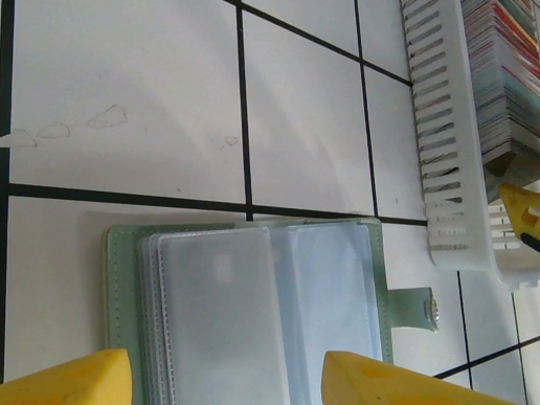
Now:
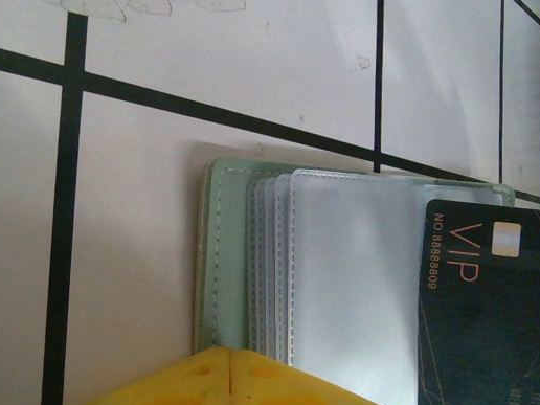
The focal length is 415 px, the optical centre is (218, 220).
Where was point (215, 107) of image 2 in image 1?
[107, 192]
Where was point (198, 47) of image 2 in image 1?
[91, 153]
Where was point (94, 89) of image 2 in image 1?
[17, 193]
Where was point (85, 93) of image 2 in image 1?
[10, 197]
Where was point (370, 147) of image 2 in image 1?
[242, 202]
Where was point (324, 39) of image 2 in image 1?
[195, 129]
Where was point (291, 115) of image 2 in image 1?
[170, 188]
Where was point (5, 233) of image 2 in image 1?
out of view
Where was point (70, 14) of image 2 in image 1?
out of view
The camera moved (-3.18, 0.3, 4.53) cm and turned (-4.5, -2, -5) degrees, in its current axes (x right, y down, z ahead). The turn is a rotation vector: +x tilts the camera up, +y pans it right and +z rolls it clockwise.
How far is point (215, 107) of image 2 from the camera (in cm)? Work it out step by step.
Same point in image 1: (107, 192)
Lens distortion: small
With the camera's turn undone = (107, 192) rotated by (4.5, 2, 5) degrees = (126, 150)
Disparity in x = 126 - 215 = -89 px
Pixels from centre = 126 - 218 = -92 px
Depth = (focal length * move right - pixels from centre * move ahead) / disparity = (415 * (-3.18) - (-92) * 4.53) / (-89) = (-1319.7 - (-416.76)) / (-89) = -902.94 / (-89) = 10.1 cm
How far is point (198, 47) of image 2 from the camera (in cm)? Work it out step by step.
Same point in image 1: (91, 153)
Lens distortion: small
With the camera's turn undone = (91, 153) rotated by (4.5, 2, 5) degrees = (112, 110)
Disparity in x = 112 - 198 = -86 px
Pixels from centre = 112 - 218 = -106 px
Depth = (focal length * move right - pixels from centre * move ahead) / disparity = (415 * (-3.18) - (-106) * 4.53) / (-86) = (-1319.7 - (-480.18)) / (-86) = -839.52 / (-86) = 9.8 cm
